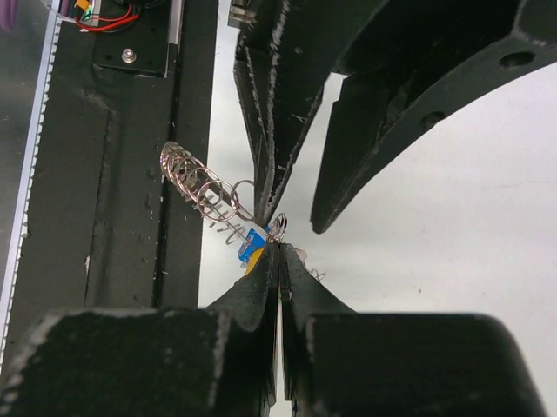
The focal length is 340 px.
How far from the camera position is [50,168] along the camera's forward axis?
329 mm

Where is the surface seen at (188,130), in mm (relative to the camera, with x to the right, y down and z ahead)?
(-101, -86, 366)

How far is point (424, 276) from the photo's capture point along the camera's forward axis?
398 millimetres

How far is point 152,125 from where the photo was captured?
0.355m

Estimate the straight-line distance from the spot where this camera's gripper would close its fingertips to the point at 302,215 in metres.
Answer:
0.228

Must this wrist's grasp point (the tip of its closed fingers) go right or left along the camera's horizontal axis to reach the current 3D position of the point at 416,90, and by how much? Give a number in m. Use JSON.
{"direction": "right", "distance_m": 0.043}

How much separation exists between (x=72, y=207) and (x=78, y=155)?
0.052m

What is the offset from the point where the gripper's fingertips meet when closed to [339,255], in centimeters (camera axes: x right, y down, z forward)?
(6.5, 3.3, 22.9)

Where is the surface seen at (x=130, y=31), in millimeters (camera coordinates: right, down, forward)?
(-164, -193, 362)

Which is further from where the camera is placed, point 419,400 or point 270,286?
point 270,286

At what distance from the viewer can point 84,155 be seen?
33.7 centimetres

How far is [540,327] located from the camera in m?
0.422

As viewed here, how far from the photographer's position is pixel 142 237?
0.337 meters

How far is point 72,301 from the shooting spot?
0.315m

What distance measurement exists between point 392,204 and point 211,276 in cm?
22.4

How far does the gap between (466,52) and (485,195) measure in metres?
0.407

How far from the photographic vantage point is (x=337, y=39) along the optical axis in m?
0.087

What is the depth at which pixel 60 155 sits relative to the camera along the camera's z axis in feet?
1.090

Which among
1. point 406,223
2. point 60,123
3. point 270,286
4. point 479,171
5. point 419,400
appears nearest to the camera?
point 419,400

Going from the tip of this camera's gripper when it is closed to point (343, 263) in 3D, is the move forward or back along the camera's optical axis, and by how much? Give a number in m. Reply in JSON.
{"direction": "forward", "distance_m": 0.229}

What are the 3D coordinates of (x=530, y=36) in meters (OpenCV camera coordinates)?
(0.060, -0.042, 0.081)

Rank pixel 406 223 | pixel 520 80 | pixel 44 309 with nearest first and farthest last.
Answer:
pixel 44 309
pixel 406 223
pixel 520 80

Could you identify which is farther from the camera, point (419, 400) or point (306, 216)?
point (306, 216)

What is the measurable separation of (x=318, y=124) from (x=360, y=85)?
0.892ft

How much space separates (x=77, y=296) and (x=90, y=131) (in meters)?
0.163

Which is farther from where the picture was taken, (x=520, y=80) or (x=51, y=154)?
(x=520, y=80)

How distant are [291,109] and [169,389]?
0.097 meters
